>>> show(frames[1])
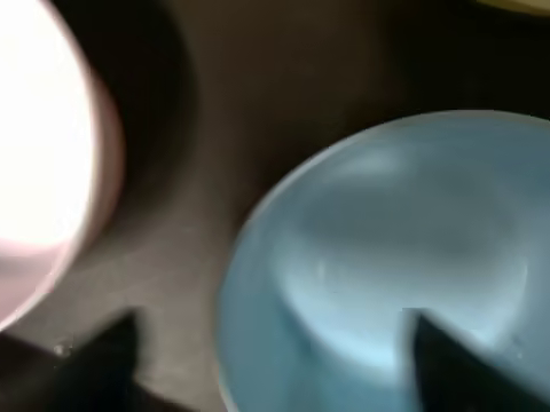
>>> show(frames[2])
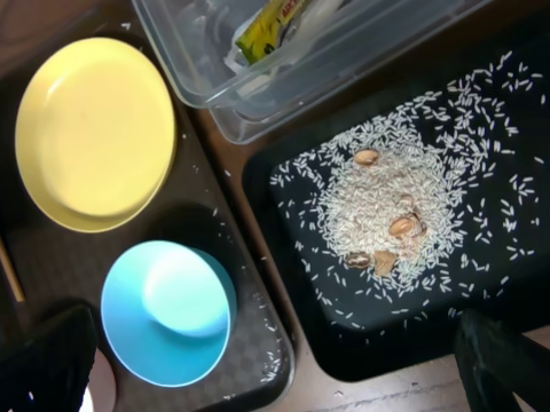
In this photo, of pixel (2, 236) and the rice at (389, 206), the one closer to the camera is the rice at (389, 206).
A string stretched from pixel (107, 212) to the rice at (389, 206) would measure 10.5 inches.
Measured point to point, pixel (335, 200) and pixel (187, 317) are 6.8 inches apart.
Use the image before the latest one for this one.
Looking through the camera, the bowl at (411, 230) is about 5.6 inches away.
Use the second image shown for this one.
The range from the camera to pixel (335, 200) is 12.0 inches.
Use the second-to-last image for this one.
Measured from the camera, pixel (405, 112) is 5.7 inches away.
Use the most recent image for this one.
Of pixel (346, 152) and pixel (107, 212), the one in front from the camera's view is pixel (346, 152).
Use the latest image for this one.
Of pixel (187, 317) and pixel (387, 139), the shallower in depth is pixel (387, 139).
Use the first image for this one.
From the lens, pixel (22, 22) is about 5.4 inches away.
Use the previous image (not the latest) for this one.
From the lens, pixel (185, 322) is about 5.9 inches away.
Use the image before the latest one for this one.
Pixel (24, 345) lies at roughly 5.9 inches from the camera.
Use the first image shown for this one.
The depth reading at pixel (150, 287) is 5.8 inches.
